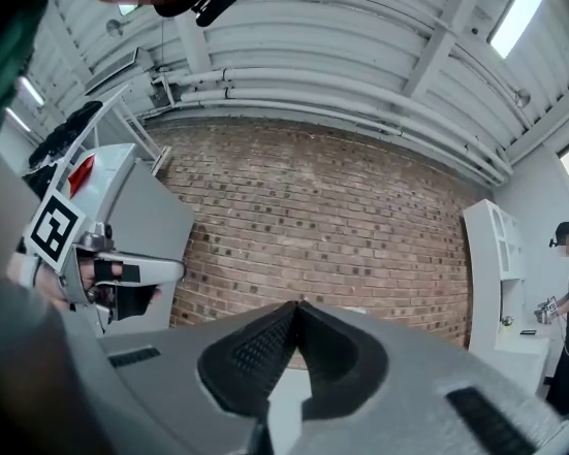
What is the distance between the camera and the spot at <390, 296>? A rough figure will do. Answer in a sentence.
I'd estimate 78 cm.

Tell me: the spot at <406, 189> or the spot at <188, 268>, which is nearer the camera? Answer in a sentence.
The spot at <188, 268> sits closer.

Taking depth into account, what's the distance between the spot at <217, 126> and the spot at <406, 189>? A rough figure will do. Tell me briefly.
~174 cm

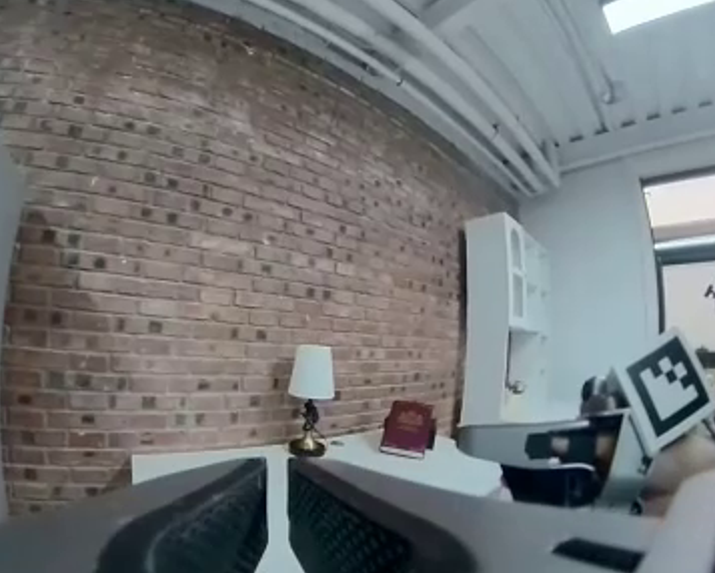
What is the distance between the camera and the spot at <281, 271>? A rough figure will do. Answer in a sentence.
I'd estimate 108 cm.

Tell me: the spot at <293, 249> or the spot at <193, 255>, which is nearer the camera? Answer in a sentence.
The spot at <193, 255> sits closer.

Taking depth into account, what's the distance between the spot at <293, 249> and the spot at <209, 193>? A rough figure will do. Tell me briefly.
~37 cm

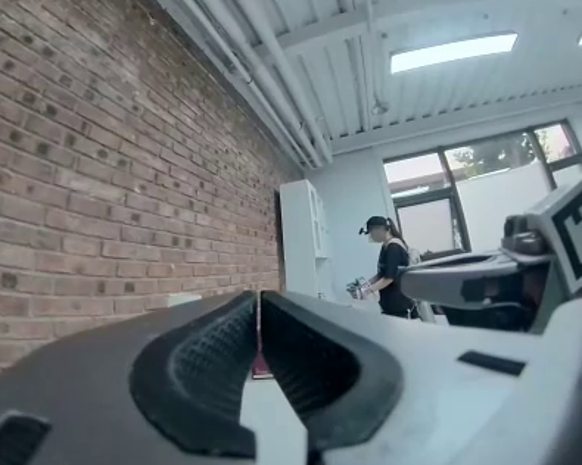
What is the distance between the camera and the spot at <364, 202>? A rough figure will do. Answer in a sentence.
I'd estimate 289 cm.

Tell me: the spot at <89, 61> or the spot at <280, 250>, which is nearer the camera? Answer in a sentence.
The spot at <89, 61> sits closer.

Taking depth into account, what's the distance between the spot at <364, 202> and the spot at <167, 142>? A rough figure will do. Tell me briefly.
~258 cm

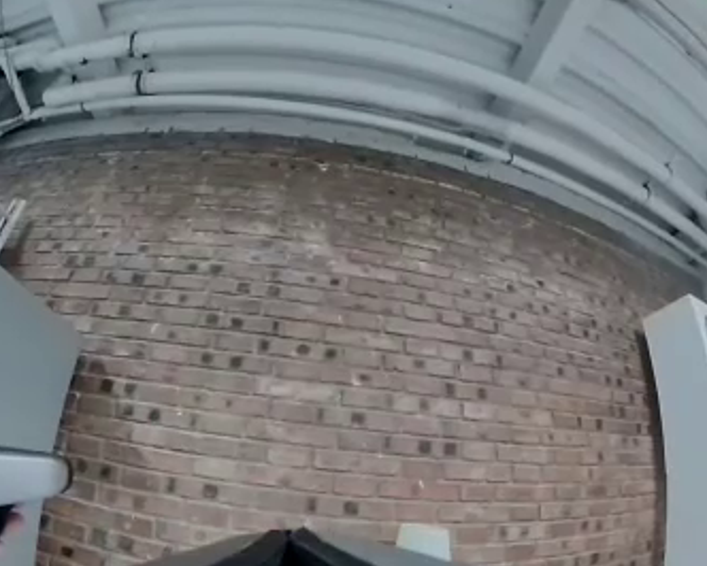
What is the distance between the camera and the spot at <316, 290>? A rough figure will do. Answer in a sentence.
I'd estimate 100 cm.

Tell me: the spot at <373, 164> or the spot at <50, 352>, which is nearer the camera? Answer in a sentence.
The spot at <50, 352> sits closer.

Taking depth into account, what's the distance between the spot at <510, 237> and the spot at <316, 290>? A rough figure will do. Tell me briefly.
~87 cm

